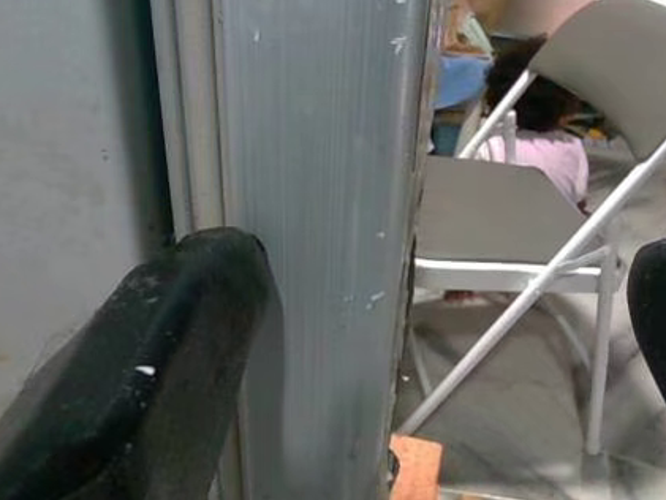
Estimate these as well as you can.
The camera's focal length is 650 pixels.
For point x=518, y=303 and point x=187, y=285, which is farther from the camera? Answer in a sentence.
Point x=518, y=303 is deeper.
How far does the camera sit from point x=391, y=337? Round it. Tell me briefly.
12 cm from the camera.
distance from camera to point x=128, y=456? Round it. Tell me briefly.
Maybe 6 cm.
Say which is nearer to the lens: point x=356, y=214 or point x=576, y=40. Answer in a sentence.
That's point x=356, y=214.
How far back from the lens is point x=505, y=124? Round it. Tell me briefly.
Somewhere near 115 cm.
